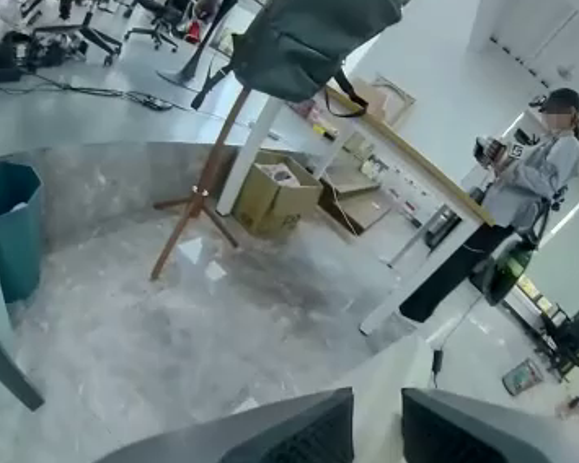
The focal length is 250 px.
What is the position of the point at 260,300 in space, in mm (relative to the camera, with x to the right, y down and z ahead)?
(-123, 270, 983)

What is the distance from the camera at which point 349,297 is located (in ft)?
4.092

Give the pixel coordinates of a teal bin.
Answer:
[0, 224]

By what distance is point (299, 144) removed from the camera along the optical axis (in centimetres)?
199.1

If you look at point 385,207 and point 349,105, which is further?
point 385,207

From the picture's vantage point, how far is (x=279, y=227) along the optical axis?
57.12 inches

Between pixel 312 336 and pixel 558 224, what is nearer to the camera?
pixel 312 336

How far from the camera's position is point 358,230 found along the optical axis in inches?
75.51

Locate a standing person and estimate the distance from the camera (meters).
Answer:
(532, 171), 0.734 meters

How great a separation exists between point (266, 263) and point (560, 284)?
4.492 m

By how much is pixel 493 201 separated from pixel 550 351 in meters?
3.657

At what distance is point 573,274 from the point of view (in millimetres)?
2141

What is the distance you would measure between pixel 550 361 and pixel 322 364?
3960 millimetres

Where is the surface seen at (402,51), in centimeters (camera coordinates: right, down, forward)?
(143.1, -274.7, 302.8)

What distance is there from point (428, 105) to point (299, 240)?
120.09 inches

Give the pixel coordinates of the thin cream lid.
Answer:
(384, 395)

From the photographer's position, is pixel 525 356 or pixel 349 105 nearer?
pixel 349 105

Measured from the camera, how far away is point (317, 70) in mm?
673

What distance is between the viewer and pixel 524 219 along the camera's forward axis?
82.4 cm

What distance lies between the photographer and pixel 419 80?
298.7 centimetres
